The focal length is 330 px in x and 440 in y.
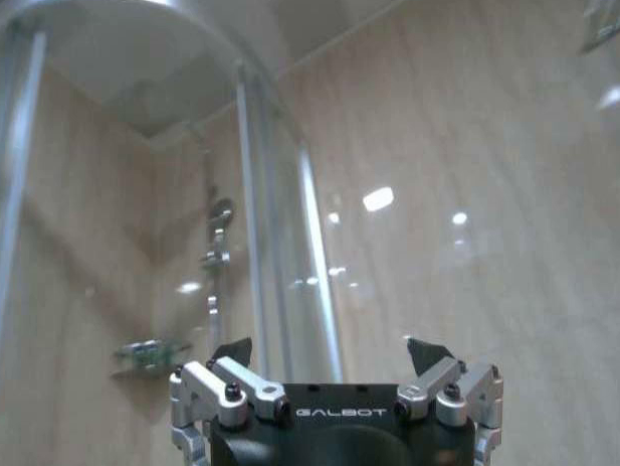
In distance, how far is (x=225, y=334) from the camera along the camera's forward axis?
1.332 m

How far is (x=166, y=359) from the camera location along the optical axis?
133.1 cm

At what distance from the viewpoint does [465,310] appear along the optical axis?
1.030 metres

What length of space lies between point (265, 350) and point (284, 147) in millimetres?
653

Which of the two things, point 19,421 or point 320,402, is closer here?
point 320,402

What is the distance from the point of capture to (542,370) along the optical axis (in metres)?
0.915

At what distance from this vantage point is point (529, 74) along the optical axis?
3.755ft

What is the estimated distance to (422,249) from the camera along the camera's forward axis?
1.130 metres

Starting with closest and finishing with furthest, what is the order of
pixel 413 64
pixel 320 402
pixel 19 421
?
pixel 320 402, pixel 19 421, pixel 413 64

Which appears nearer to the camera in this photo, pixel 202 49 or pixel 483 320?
pixel 483 320

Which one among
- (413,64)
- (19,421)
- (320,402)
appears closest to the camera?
(320,402)

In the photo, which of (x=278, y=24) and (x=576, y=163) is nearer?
(x=576, y=163)

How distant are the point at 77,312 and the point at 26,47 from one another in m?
0.693

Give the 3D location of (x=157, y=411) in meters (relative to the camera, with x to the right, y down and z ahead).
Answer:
(-0.639, 0.558, 1.351)

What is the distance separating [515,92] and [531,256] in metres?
0.456

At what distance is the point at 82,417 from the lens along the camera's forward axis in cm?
111.2

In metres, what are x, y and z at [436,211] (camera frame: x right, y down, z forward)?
(0.448, -0.057, 1.144)

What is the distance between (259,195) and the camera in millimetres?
909

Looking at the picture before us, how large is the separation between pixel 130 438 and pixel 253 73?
112.5cm

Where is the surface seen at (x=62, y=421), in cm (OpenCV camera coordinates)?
(-80.8, 46.1, 105.6)

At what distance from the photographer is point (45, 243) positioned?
3.741 ft

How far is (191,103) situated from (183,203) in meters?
0.356

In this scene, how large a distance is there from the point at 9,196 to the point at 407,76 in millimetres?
1259
